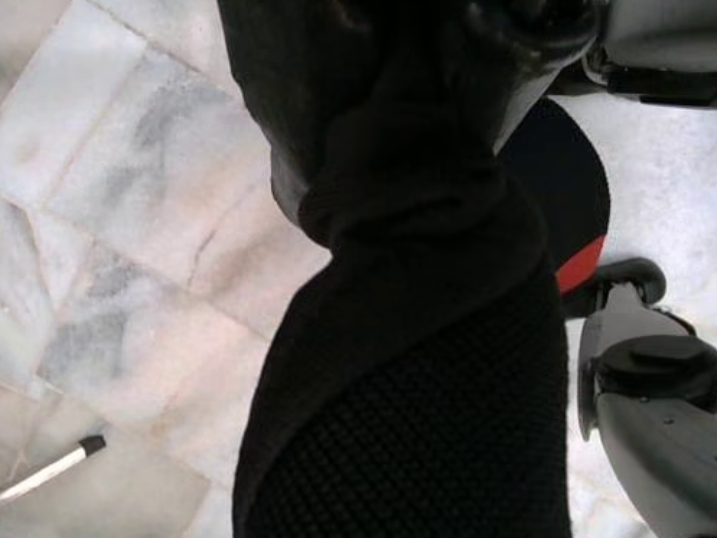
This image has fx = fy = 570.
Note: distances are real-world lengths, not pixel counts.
Tell me the distance between point (156, 124) and point (94, 160). Reply in plain English.
Answer:
distance from point (156, 124) to point (94, 160) is roughly 4.0 inches
How much larger is the depth of point (75, 460) than that of point (668, 400)? Reply in plain English.
Answer:
The depth gap between point (668, 400) and the farther point (75, 460) is 18.9 inches.
From where this photo was taken, how far away is point (123, 332)? Reply in plain English.
Answer:
Point (123, 332) appears at a camera distance of 32.0 inches.
Quick one: point (644, 491) or point (94, 160), which is farther out from the camera? Reply in plain English.
Answer:
Given point (94, 160) and point (644, 491), the farther one from the lens is point (94, 160).
Point (123, 332) to point (668, 400), how far? Reply in plain English.
Answer:
Point (123, 332) and point (668, 400) sit about 27.5 inches from each other.
Distance of point (116, 225) from the lens? Reply in plain English.
Answer:
From the viewpoint of this photo, point (116, 225) is 30.5 inches away.
Report the depth value at point (156, 124). Reply in plain English.
Answer:
The distance between the lens and point (156, 124) is 28.9 inches.
